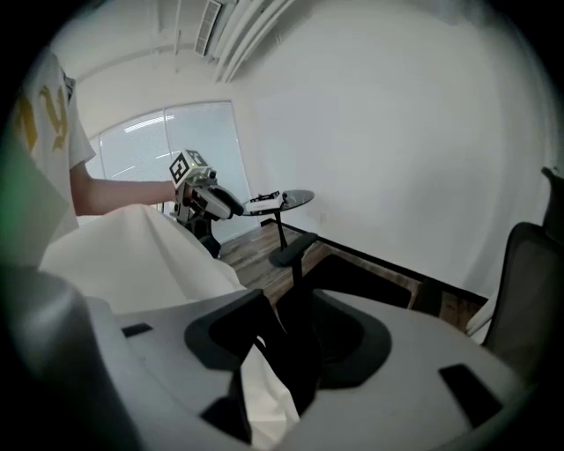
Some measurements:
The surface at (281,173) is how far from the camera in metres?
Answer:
approximately 1.89 m
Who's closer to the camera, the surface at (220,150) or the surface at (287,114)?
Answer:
the surface at (287,114)
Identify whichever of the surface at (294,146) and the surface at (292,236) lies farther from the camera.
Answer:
the surface at (292,236)
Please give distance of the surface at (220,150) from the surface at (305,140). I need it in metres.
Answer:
approximately 1.44 m
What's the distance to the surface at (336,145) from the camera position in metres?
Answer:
approximately 1.10 m
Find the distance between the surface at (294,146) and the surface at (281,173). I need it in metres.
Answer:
approximately 0.48 m
